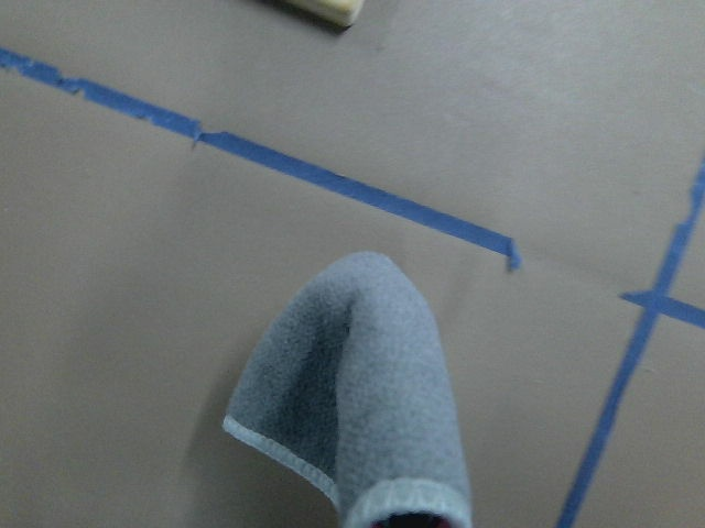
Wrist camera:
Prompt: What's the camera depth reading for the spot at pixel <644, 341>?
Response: Approx. 28.4 centimeters.

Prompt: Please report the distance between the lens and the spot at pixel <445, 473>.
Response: Approx. 15.3 centimeters.

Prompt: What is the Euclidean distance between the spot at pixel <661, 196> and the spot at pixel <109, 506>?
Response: Approx. 34.8 centimeters.

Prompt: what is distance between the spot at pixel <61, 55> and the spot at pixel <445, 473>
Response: Approx. 27.5 centimeters.

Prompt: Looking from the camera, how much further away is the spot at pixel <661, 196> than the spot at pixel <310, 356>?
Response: Approx. 7.3 centimeters.

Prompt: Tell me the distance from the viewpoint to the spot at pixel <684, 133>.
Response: Approx. 28.0 centimeters.

